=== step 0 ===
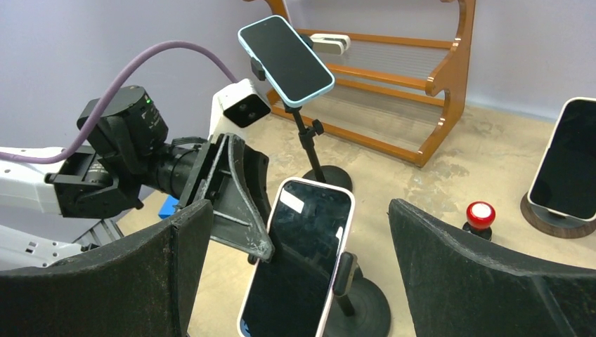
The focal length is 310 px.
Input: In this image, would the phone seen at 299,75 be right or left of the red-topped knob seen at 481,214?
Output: Left.
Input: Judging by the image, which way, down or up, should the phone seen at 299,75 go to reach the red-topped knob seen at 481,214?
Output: Down.
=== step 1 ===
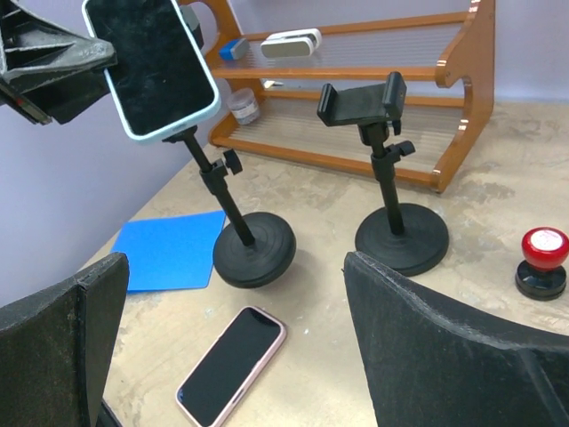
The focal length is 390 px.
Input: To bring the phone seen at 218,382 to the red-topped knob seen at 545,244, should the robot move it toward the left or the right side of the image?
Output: Right.
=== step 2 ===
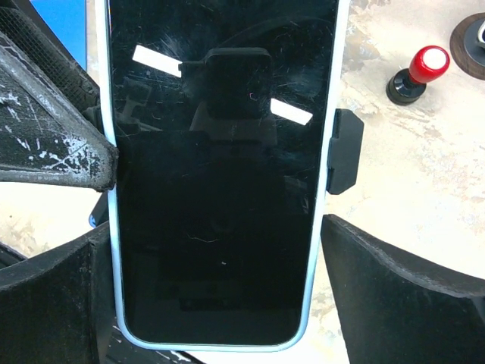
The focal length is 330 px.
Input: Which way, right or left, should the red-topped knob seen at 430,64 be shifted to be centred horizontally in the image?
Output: Left.
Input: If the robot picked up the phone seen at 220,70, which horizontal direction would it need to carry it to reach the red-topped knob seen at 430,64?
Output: Right.
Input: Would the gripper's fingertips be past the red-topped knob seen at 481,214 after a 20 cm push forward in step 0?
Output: Yep.
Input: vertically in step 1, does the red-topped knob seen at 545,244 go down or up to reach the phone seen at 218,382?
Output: Down.
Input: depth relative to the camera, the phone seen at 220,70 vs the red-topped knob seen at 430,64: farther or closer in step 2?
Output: Closer.
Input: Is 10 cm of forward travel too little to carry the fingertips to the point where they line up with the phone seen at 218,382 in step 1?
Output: Nope.
